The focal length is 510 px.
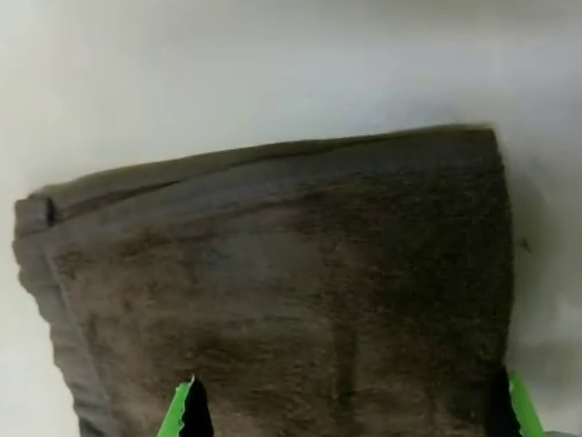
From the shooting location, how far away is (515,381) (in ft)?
0.394

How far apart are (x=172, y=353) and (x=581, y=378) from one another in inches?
5.16

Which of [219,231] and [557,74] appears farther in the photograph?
[219,231]

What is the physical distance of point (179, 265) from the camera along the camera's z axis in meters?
0.150

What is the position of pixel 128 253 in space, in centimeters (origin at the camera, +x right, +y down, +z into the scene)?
(-4.9, 1.0, 15.1)

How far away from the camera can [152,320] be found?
0.158 metres

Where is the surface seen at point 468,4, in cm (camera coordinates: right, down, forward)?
(4.6, -5.4, 11.8)

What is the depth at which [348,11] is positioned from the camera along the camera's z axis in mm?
126

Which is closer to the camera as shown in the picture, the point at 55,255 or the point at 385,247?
the point at 385,247

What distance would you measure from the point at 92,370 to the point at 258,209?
89 mm

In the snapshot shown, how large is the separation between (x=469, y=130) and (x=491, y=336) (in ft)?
0.189

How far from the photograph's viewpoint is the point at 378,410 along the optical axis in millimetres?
152

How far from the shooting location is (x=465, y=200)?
0.127 meters

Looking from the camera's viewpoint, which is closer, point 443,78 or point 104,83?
point 443,78

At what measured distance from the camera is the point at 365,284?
0.140 metres

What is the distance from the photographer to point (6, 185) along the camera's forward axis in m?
0.170

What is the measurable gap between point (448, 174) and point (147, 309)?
0.326 ft

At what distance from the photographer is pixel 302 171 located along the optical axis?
5.30 inches

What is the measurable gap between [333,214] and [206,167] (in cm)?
3.8

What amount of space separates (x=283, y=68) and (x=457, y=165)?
52mm

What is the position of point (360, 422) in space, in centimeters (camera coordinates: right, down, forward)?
(2.3, 6.4, 15.5)
